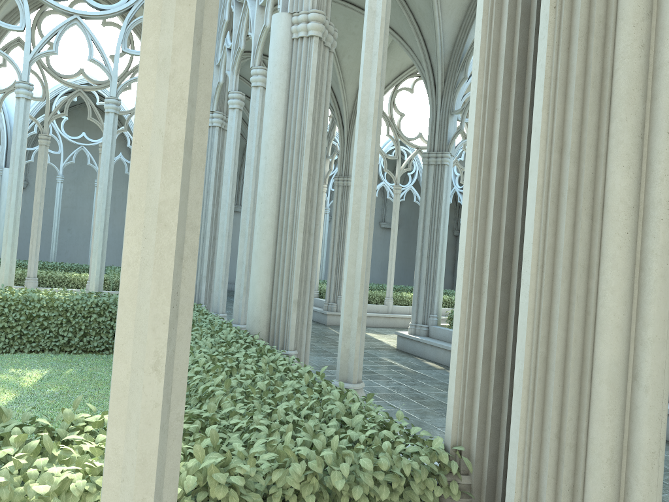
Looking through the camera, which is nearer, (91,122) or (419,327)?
(419,327)

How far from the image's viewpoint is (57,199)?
2090cm

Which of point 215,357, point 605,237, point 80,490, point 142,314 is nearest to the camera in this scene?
point 142,314

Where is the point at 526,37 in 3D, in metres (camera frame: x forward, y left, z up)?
(2.50, -0.83, 0.92)

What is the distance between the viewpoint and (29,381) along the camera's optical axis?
6476 millimetres

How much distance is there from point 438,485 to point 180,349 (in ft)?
4.43

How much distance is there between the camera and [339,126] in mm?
16055

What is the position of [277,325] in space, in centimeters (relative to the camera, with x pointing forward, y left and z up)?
(557, 54, -71)

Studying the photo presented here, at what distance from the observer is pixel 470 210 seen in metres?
2.52

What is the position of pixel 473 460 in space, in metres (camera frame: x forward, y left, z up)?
(2.46, -0.59, -0.89)

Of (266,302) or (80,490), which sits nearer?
(80,490)

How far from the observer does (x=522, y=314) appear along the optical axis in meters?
2.16

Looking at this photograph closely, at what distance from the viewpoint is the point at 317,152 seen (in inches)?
228

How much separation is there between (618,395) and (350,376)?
2.38 meters

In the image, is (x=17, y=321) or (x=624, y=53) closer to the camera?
(x=624, y=53)

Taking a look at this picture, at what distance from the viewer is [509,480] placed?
215cm

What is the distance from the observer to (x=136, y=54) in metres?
9.52

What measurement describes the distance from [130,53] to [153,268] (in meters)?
9.05

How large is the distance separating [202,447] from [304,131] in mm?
3923

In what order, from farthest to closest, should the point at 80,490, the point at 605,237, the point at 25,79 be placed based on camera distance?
the point at 25,79 > the point at 605,237 > the point at 80,490

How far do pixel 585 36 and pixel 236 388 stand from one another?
247cm

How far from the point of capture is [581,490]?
2.06 metres

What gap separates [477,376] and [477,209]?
72cm
